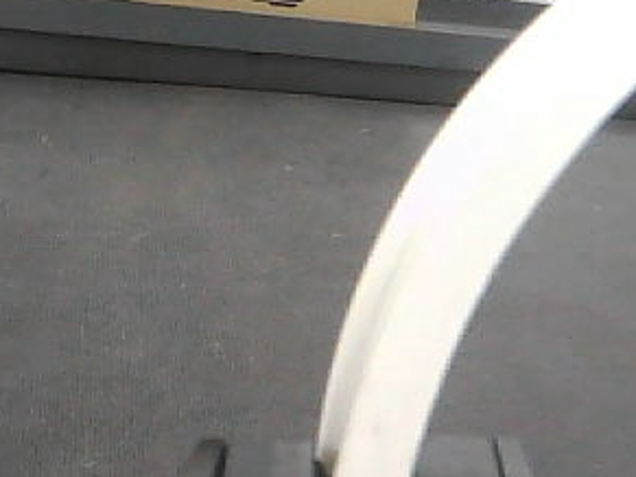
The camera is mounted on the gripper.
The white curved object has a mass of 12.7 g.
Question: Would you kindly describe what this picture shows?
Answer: A white, curved, pipe-like object rises from the bottom centre to the upper right over a dark grey surface, with part of a tan item with dark markings at the top edge and dark gripper parts at the bottom.

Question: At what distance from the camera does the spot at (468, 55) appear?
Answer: It's 104 cm away.

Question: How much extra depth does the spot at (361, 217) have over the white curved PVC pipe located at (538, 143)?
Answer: Just about 74 cm.

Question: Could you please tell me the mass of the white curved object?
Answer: The white curved object has a mass of 12.7 g.

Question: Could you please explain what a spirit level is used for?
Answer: A spirit level is used to check whether a surface is perfectly horizontal or vertical.

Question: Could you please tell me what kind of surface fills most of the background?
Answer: A dark grey, carpet-like surface

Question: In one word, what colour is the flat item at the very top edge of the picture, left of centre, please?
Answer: Tan

